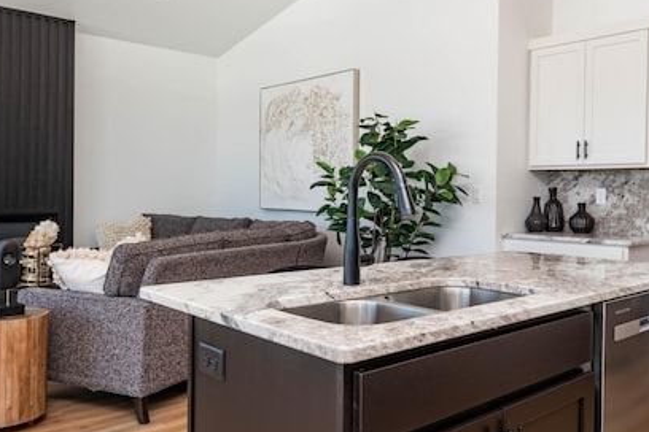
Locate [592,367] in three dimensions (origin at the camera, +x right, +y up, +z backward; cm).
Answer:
(79, -45, -181)

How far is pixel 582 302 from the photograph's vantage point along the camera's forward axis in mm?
1738

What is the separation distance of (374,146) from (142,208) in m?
3.29

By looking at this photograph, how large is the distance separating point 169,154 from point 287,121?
4.96 ft

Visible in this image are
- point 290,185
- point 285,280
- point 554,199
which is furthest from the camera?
point 290,185

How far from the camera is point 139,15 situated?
618 cm

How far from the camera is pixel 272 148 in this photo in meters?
6.59

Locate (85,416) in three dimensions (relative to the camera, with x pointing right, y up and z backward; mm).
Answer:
(-1236, -1047, -3438)

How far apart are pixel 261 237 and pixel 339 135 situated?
2.02 meters

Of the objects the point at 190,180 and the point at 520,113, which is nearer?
the point at 520,113

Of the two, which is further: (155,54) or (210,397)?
(155,54)

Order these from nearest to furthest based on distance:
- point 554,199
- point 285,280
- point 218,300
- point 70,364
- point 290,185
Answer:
point 218,300 < point 285,280 < point 70,364 < point 554,199 < point 290,185

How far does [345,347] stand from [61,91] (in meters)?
5.60

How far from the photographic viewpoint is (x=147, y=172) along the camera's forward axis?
691 centimetres

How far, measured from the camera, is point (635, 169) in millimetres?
4165

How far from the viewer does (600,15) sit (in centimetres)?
453

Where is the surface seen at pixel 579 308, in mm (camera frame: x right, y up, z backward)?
(737, -269, -1772)

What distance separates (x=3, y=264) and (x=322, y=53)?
3629 millimetres

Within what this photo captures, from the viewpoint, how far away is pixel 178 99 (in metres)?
7.11

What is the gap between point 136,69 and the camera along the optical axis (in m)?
6.77

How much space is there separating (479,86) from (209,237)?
2.18 meters

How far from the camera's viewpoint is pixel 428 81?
486cm

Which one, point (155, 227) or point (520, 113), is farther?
point (155, 227)
